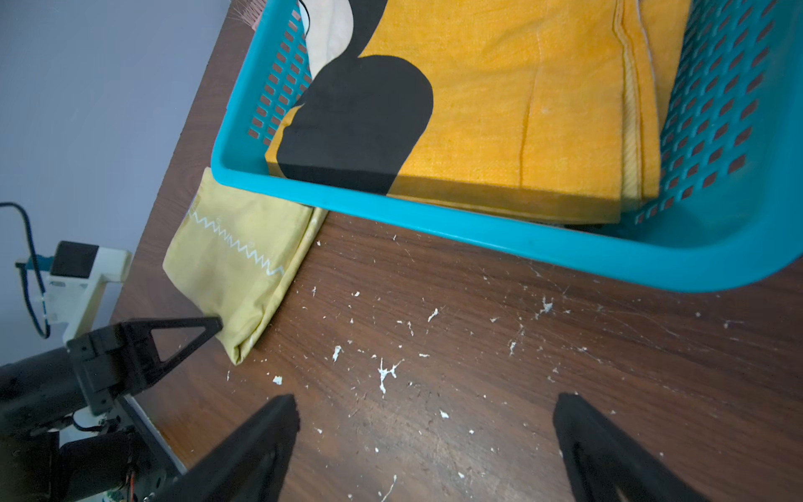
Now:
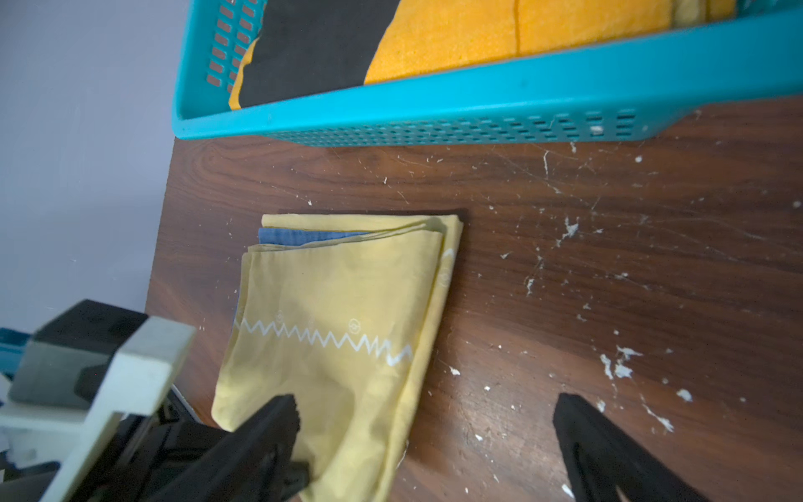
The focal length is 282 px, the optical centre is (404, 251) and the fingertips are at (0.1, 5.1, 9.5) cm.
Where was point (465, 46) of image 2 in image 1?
[482, 170]
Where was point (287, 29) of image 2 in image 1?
[328, 106]
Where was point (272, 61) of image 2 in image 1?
[314, 131]
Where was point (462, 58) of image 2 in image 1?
[479, 178]
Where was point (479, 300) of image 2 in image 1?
[470, 355]
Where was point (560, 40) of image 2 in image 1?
[550, 186]
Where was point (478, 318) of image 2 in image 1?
[468, 370]
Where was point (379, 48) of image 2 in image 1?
[413, 151]
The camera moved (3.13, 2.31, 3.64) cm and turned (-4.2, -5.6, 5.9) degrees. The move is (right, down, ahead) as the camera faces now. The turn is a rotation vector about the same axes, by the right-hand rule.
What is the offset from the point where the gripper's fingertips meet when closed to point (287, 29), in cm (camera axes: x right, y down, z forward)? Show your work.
Match in image 1: (328, 106)
Lens distortion: small
With the camera's turn undone = (328, 106) rotated by (4.2, 5.6, -5.9) degrees = (339, 90)
Disparity in y = 90 − 29 = 61 px
Pixels from centre = 90 − 251 = -161 px
Depth = (focal length × move down − pixels from centre × move ahead) / disparity = (282 × 2.31 − (-161) × 3.64) / 61 = (651.42 − (-586.04)) / 61 = 1237.46 / 61 = 20.3 cm
Right of the camera ≈ -8.5 cm
Down from the camera ≈ -15.0 cm
From the fingertips = (right, down, depth) − fingertips = (-8.5, -15.0, 20.3) − (0.1, 5.1, 9.5) = (-8.6, -20.1, 10.8) cm
If I closed now, would that point be between the fingertips? no
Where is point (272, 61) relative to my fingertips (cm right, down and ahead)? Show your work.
Match in image 1: (314, 131)
Lens distortion: small
With the camera's turn undone = (314, 131) rotated by (4.2, 5.6, -5.9) degrees = (328, 118)
Disparity in y = 118 − 61 = 57 px
Pixels from centre = 118 − 251 = -133 px
Depth = (focal length × move down − pixels from centre × move ahead) / disparity = (282 × 2.31 − (-133) × 3.64) / 57 = (651.42 − (-484.12)) / 57 = 1135.54 / 57 = 19.9 cm
Right of the camera ≈ -9.4 cm
Down from the camera ≈ -12.5 cm
From the fingertips = (right, down, depth) − fingertips = (-9.4, -12.5, 19.9) − (0.1, 5.1, 9.5) = (-9.5, -17.6, 10.4) cm
If I closed now, would that point be between the fingertips? no
